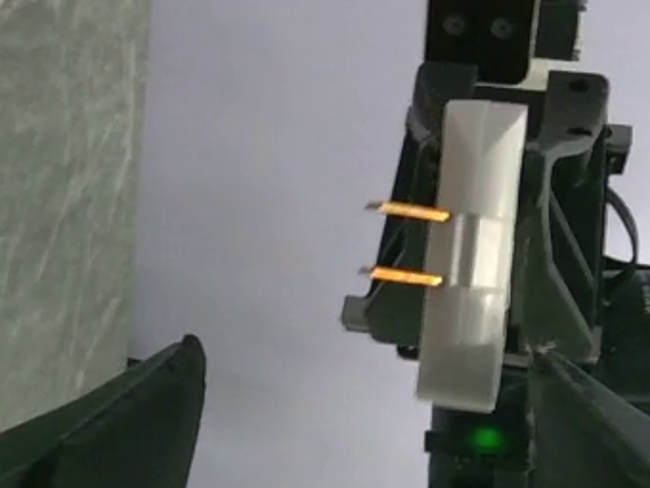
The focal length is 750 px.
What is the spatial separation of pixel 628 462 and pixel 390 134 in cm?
62.6

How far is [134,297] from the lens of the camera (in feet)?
2.476

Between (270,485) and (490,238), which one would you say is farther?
(270,485)

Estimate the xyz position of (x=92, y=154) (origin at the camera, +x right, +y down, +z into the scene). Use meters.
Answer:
(-0.176, -0.068, 0.593)

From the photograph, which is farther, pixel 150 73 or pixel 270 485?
pixel 270 485

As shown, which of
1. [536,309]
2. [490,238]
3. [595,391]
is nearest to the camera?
[595,391]

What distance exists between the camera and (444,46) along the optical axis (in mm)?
280

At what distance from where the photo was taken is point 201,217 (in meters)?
0.730

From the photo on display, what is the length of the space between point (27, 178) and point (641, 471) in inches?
18.69

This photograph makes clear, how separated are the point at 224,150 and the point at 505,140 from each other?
58.7 centimetres

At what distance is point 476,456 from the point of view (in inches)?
12.74

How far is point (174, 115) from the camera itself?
0.713 m

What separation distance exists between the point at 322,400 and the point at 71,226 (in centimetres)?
31.3

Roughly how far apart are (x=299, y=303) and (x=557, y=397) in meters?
0.625

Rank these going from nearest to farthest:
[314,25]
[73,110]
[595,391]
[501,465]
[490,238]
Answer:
[595,391] → [490,238] → [501,465] → [73,110] → [314,25]

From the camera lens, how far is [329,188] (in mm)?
712

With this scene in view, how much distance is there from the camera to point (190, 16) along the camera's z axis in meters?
0.694

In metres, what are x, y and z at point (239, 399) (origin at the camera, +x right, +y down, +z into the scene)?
(-0.085, 0.158, 0.767)

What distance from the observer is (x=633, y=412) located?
0.331ft

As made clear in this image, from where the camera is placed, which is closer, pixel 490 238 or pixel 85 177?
pixel 490 238

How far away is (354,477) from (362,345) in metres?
0.146

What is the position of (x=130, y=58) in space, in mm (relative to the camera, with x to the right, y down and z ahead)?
(-160, -154, 645)

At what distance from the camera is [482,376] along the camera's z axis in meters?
0.144
